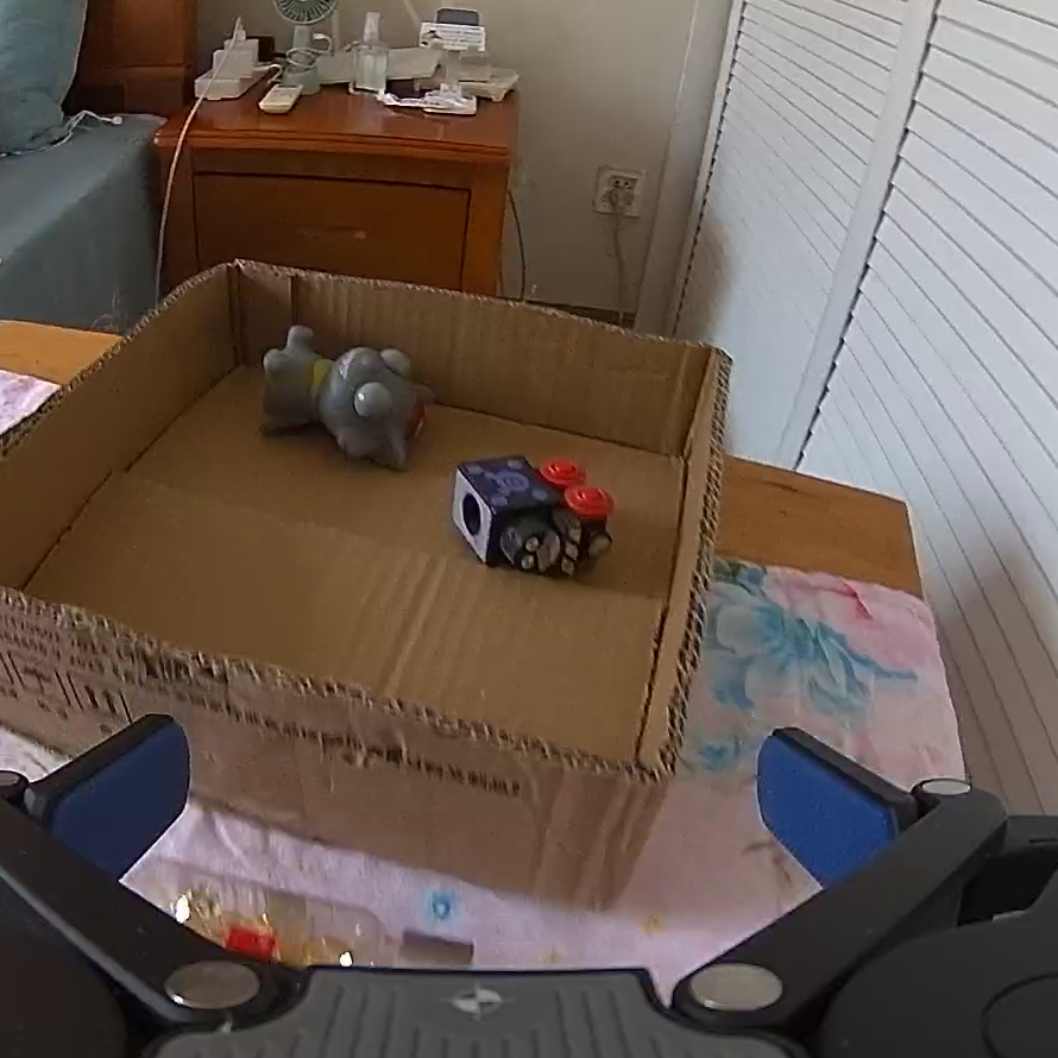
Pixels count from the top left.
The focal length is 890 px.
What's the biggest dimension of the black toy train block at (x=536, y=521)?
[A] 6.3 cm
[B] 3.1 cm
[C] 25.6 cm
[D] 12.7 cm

A

